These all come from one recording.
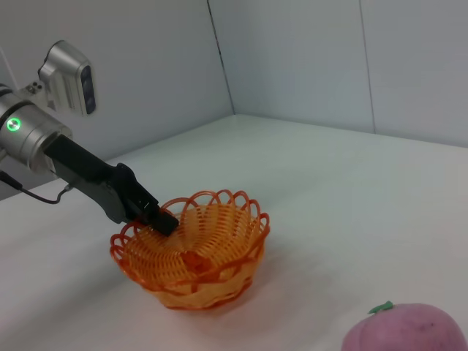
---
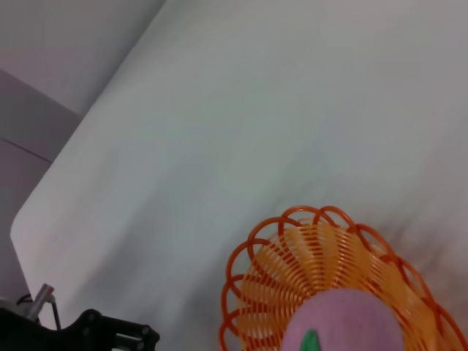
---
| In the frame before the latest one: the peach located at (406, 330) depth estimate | 9 inches |
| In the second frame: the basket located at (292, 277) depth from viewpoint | 12 inches |
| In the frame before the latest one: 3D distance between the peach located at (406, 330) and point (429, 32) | 16 inches |
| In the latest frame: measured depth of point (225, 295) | 13 inches |
